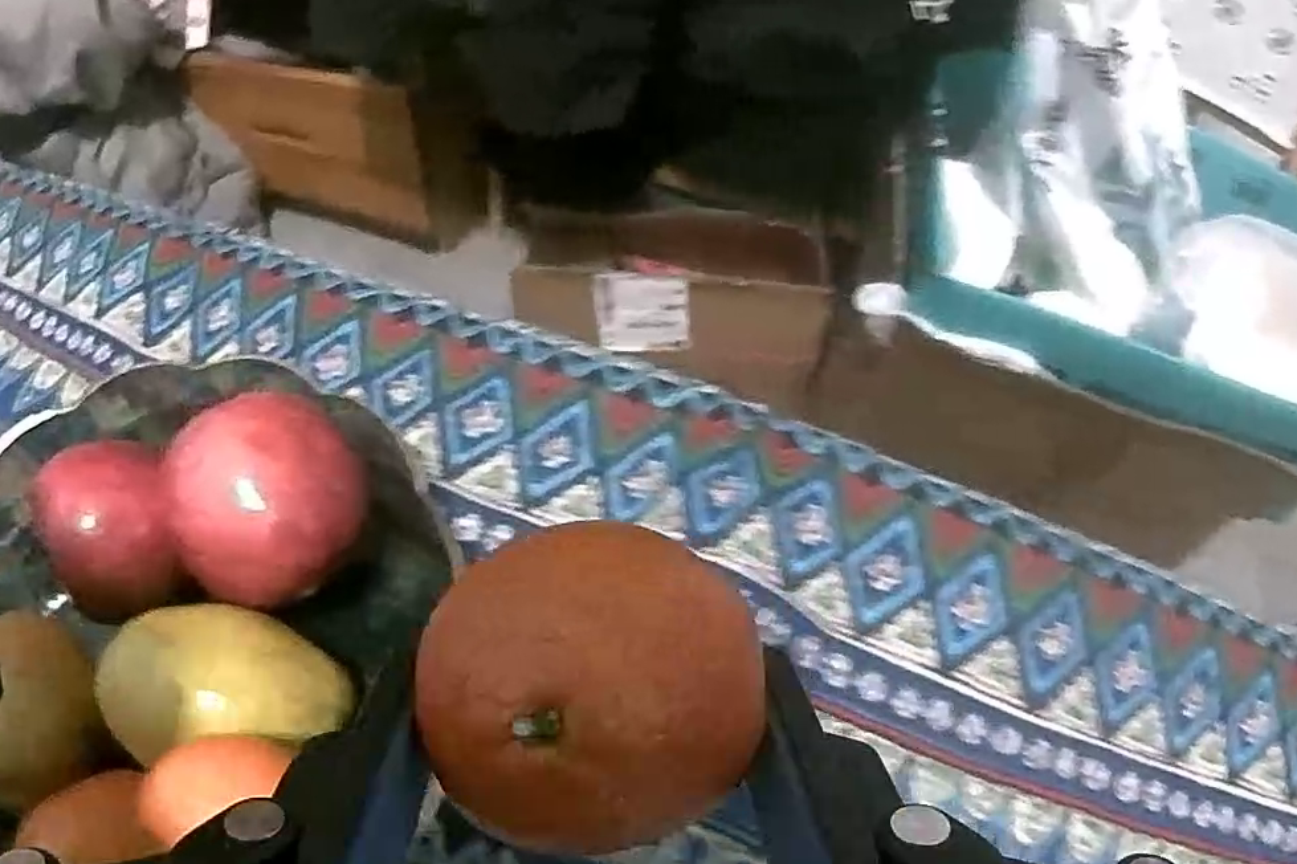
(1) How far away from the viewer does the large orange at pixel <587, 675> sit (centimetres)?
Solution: About 8.9 centimetres.
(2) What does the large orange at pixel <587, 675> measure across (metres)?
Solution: About 0.043 metres.
